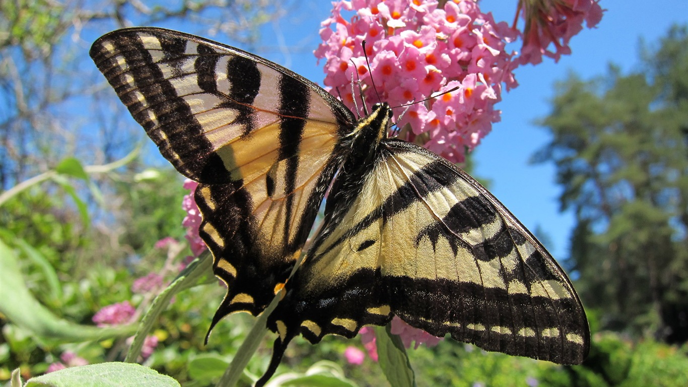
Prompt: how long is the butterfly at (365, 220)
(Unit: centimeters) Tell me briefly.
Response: close to 8.9cm

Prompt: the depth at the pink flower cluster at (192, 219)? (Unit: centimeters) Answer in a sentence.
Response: That's 9.5cm.

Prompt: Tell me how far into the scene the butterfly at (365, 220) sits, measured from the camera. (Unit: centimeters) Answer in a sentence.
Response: It's 9.1cm away.

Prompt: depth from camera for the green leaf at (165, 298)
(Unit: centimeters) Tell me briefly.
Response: Roughly 8.3cm from the viewpoint.

